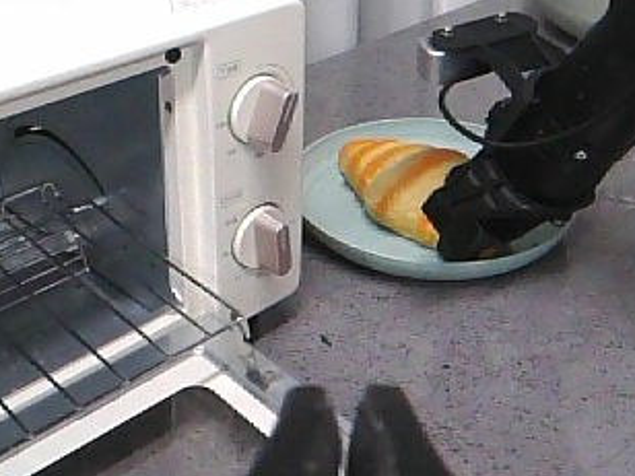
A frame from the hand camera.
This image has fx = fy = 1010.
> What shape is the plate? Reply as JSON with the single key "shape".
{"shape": "round"}
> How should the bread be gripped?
Gently, without squashing it.
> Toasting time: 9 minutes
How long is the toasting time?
9 minutes
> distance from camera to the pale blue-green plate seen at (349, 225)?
671 mm
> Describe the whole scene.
A white toaster oven with its door open and a wire rack inside stands on a speckled grey countertop. Beside it, a black robotic gripper is at a croissant-like piece of bread on a pale blue-green plate. The dark tips of another gripper show at the bottom edge of the view.
